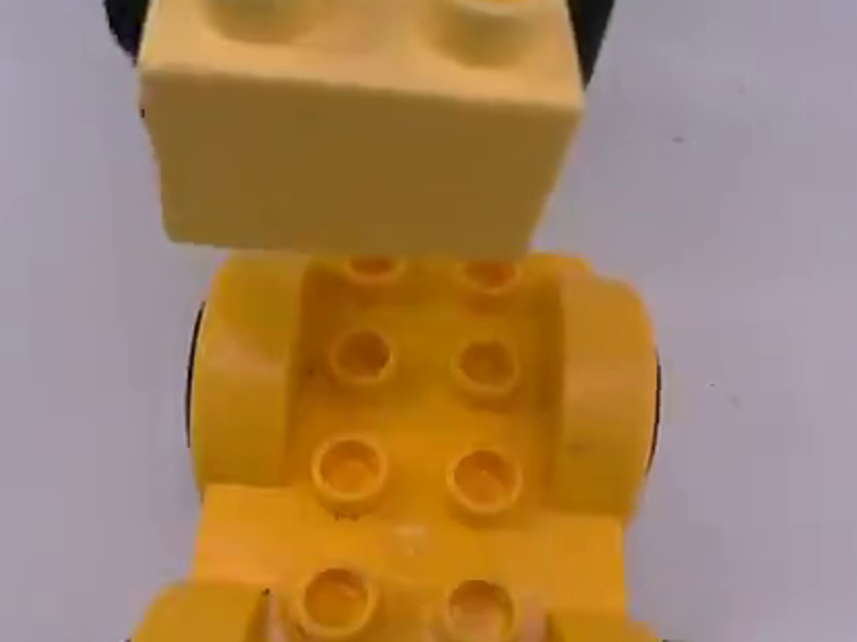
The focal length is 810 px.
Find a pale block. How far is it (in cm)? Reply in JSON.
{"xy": [354, 151], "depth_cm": 6.2}
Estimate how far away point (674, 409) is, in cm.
13.4
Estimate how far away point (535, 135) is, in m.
0.061
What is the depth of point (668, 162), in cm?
16.3
